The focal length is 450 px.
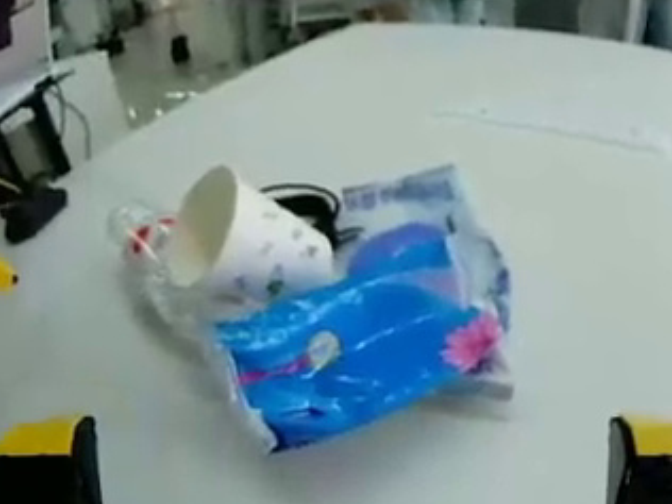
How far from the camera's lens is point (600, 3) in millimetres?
982

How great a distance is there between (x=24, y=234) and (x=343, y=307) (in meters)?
0.427

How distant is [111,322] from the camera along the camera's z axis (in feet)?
1.026

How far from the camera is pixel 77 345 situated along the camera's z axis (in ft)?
0.971

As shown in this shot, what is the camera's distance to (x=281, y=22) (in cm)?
324.3

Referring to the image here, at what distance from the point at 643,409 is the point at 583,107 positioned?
0.447m

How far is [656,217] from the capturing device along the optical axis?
314 millimetres

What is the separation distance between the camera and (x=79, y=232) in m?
0.431

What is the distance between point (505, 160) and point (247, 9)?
11.517 ft

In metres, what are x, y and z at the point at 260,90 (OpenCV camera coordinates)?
(-0.130, -0.274, 0.725)

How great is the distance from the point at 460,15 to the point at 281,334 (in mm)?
2093

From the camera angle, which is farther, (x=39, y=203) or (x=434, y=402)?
(x=39, y=203)

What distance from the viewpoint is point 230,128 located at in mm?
597

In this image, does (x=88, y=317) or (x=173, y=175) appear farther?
(x=173, y=175)

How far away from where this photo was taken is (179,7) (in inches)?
171.99

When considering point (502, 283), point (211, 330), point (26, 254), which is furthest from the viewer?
point (26, 254)

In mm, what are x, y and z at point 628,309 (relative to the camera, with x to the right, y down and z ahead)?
(190, 40, 249)

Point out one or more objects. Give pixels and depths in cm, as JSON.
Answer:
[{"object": "blue packet", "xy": [362, 332], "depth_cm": 21.6}, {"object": "cup", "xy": [234, 232], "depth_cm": 21.8}, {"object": "bottle", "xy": [152, 266], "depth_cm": 27.9}]
